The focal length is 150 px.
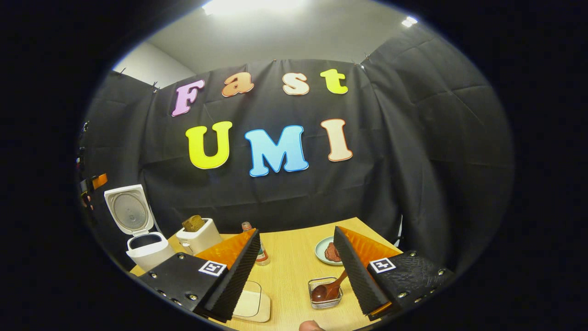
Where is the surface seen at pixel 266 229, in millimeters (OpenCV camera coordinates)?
(-175, 427, 825)

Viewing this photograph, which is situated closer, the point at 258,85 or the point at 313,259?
the point at 313,259

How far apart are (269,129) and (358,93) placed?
744 mm

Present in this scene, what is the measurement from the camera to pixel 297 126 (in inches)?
34.30

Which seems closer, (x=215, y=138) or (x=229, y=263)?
(x=229, y=263)

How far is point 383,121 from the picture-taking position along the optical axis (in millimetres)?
845

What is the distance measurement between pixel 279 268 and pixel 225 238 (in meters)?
0.391

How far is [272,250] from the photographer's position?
1.801ft

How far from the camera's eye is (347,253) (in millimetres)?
95

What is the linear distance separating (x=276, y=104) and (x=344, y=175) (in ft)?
2.176

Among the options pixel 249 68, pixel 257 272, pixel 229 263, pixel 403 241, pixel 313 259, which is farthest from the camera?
pixel 249 68

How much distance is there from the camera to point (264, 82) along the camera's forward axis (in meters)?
0.866

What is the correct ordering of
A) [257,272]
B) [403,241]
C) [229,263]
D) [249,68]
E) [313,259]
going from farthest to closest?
[249,68], [403,241], [313,259], [257,272], [229,263]

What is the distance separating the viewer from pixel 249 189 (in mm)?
827

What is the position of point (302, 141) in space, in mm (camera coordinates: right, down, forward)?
(46, -176, 870)

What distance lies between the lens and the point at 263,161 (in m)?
0.847

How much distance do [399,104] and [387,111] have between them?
0.114 m

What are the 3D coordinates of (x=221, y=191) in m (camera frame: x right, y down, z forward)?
(-0.440, 0.157, 0.807)

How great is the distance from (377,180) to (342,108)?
59.5cm

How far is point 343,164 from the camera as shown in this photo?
87.7 centimetres

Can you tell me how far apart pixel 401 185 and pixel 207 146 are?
1.207 metres

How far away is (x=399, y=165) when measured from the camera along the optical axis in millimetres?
729
